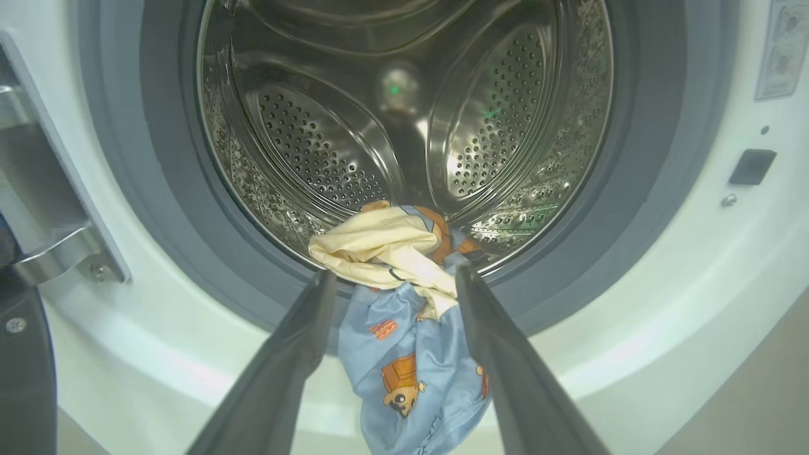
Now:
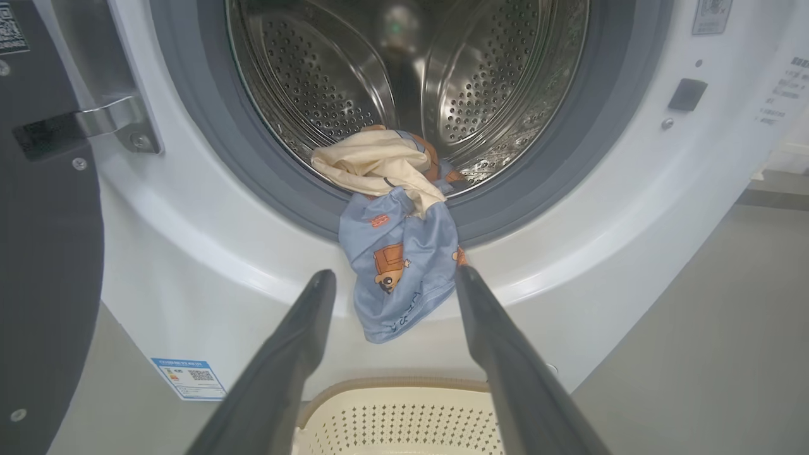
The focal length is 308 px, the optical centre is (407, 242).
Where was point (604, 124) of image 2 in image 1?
[652, 208]
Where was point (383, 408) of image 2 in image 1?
out of view
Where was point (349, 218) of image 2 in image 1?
[350, 329]
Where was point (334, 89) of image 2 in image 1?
[336, 155]
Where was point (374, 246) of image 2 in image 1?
[381, 363]
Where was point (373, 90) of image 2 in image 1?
[374, 153]
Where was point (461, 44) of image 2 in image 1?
[463, 101]
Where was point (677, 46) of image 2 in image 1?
[737, 114]
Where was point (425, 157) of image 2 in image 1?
[434, 236]
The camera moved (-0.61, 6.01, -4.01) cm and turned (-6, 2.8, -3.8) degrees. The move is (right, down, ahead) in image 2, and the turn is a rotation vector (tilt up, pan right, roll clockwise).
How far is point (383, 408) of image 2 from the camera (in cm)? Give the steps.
In image 1: out of view, so can't triangulate
Estimated depth ≈ 38.9 cm
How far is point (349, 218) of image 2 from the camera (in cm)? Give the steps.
In image 1: (350, 329)
Lens distortion: small
Corrected for the turn = (350, 329) rotated by (6, -2.8, 3.8) degrees = (331, 291)
Shift in y = 291 - 218 = 73 px
Pixels from centre = 291 - 242 = 49 px
Depth = (focal length × move down - pixels from centre × move ahead) / shift = (308 × 6.01 - 49 × (-4.01)) / 73 = (1851.08 - (-196.49)) / 73 = 2047.57 / 73 = 28.0 cm
